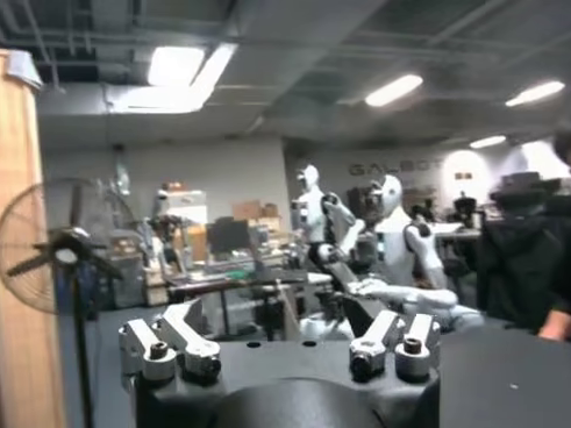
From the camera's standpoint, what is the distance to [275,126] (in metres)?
8.224

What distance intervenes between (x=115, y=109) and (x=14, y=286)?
5.748 metres

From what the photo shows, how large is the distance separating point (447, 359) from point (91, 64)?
6.348 metres

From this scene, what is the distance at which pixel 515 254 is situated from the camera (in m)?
2.252

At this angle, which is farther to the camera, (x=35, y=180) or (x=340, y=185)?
(x=340, y=185)

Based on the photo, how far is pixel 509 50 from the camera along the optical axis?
21.413 ft

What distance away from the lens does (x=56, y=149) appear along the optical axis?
7403 mm

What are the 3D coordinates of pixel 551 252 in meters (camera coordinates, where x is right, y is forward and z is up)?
(1.416, 2.122, -0.208)

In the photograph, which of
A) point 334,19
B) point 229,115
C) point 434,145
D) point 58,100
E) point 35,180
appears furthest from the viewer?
point 434,145

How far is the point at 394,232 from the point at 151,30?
451.7 centimetres

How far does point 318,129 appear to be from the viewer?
8353mm

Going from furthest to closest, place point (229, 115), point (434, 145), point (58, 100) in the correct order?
point (434, 145), point (229, 115), point (58, 100)

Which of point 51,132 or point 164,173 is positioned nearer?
point 51,132

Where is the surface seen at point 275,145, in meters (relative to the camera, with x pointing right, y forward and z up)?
(-0.244, 8.475, 1.498)

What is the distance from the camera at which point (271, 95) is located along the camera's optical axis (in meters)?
6.951

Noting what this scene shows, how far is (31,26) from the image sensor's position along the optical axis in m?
4.455

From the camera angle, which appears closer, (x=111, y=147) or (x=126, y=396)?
(x=126, y=396)

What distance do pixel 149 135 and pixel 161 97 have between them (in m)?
1.321

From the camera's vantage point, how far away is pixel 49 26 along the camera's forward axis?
4534mm

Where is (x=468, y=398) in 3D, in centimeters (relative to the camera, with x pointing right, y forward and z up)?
(28.6, 61.6, -28.9)

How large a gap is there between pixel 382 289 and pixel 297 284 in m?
0.408

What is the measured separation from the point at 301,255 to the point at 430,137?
21.420 ft

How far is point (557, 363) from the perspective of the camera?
712 mm
